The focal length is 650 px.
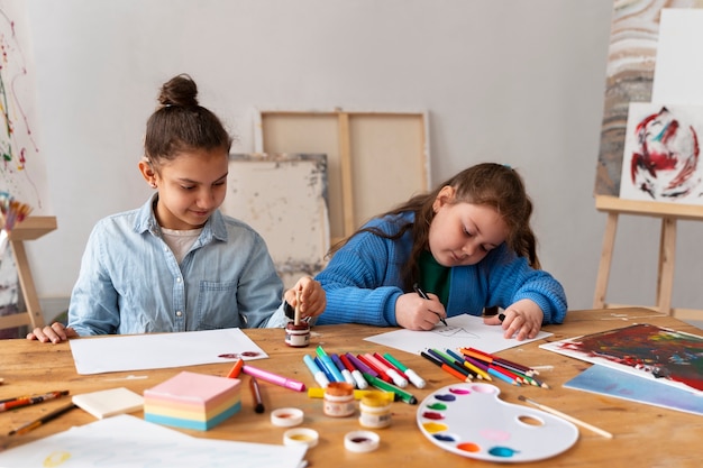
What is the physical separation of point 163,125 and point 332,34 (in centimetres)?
169

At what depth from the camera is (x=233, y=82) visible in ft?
9.42

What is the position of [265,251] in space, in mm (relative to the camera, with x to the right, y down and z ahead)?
(-216, 45, 1626)

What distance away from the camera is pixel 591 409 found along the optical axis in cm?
87

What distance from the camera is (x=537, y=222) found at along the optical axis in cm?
331

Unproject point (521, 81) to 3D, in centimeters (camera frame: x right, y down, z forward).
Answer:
(85, -76, 322)

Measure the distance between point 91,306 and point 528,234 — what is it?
110 cm

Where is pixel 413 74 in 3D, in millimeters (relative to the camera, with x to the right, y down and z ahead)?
(297, -760, 3082)

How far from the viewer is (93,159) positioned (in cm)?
273

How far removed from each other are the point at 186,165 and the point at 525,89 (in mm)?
2267

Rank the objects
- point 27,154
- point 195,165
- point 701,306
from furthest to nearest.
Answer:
point 701,306 → point 27,154 → point 195,165

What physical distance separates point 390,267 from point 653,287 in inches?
92.8

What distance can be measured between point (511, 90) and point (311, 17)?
3.44ft

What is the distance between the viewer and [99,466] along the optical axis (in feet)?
2.24

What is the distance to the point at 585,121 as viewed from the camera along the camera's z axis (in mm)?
3301

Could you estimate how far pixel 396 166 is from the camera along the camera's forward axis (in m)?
3.03

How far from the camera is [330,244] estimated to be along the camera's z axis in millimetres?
2922

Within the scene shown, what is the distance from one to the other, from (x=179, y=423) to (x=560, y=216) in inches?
113

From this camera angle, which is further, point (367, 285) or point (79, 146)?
point (79, 146)

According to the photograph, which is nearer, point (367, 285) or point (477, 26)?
point (367, 285)

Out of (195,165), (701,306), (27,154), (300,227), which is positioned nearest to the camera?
(195,165)

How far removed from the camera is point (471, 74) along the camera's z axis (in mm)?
3158

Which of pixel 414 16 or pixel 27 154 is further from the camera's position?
pixel 414 16
